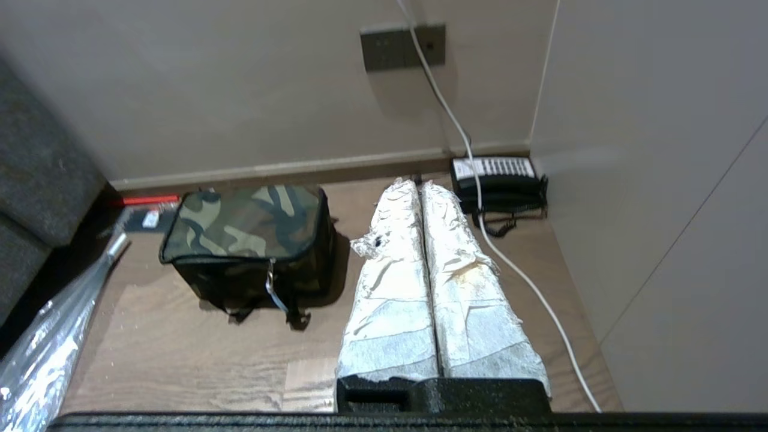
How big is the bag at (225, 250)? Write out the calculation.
True size ≈ 34.0 cm
Edges: (161, 246), (333, 257)
Apparent size = √((333 - 161)² + (257 - 246)²) = 172 px
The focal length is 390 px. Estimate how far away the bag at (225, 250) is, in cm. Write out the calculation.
Distance = focal length · true size / apparent size = 390 · 34.0 / 172 = 77.1 cm
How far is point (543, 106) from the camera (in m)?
0.88
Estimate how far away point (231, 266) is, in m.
0.74
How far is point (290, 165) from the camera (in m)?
1.04
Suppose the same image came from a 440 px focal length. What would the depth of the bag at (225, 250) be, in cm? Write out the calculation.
Distance = focal length · true size / apparent size = 440 · 34.0 / 172 = 87.0 cm
